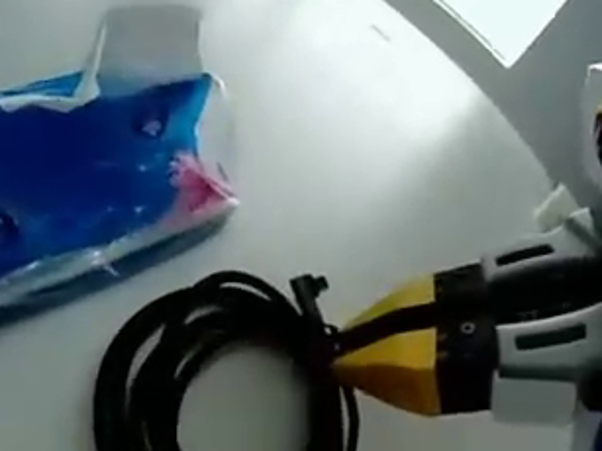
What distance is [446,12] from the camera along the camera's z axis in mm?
1696

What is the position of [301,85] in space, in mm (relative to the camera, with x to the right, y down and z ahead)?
(4, -113, 327)

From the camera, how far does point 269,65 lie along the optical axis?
323mm

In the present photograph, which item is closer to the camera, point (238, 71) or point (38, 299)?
point (38, 299)

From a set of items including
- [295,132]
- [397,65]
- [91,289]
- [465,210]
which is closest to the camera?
[91,289]

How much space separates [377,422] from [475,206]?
261mm

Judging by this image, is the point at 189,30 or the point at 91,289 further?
the point at 189,30

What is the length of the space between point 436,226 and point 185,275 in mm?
210

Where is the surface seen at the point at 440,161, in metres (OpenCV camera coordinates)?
(0.138, -0.062, 0.388)

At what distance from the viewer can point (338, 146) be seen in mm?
299

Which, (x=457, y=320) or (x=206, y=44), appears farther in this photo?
(x=206, y=44)

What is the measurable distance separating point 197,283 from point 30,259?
6.9cm

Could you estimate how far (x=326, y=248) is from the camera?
0.231 m

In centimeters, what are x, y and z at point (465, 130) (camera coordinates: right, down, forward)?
(21.9, -12.3, 50.4)

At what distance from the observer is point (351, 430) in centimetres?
17.1

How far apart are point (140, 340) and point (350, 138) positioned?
0.748 feet

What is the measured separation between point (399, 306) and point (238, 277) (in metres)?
0.072

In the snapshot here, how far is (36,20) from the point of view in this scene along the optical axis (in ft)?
0.728

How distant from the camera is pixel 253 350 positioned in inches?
6.76

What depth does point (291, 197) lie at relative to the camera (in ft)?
0.785

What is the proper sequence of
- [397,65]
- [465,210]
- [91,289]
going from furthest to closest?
[397,65] > [465,210] > [91,289]

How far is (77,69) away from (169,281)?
14.9cm

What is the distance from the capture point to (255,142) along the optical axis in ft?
0.825
